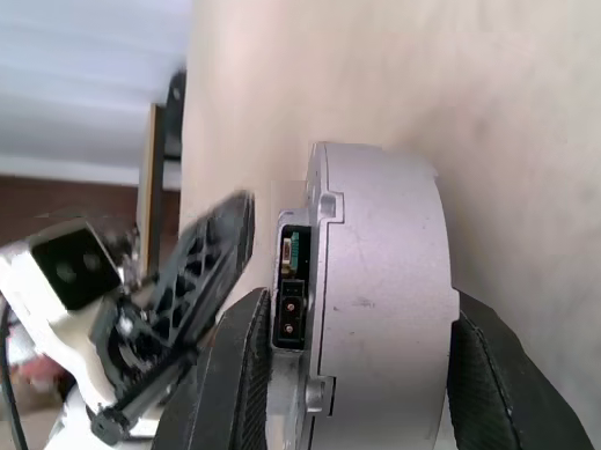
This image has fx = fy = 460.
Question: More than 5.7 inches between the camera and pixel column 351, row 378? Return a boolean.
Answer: False

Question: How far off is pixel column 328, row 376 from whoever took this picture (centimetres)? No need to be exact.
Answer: Around 8 centimetres.

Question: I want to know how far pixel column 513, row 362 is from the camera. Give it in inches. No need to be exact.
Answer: Around 3 inches.

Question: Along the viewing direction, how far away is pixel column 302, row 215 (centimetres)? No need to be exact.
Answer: Around 10 centimetres.

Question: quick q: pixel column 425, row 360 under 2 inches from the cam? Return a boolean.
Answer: False

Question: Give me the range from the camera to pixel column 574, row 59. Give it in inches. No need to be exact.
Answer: Around 4 inches.

